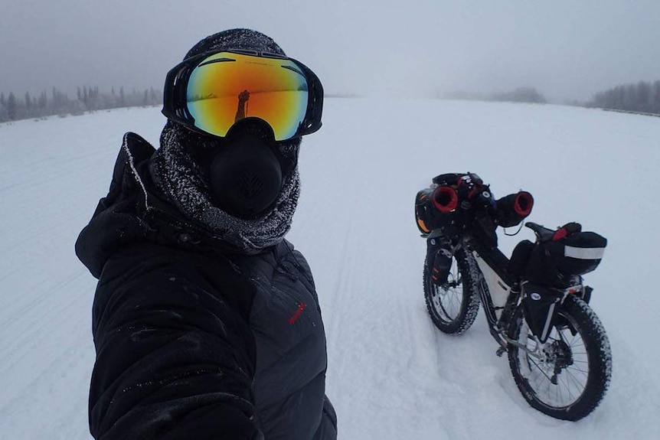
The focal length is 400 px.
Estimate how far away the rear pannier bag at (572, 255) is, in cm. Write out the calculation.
Edges: (545, 246), (606, 246)
Actual size ≈ 33.6 cm
Size in the image = 606 − 545 = 61 px
Distance = focal length × actual size / size in the image = 400 × 33.6 / 61 = 220.3 cm
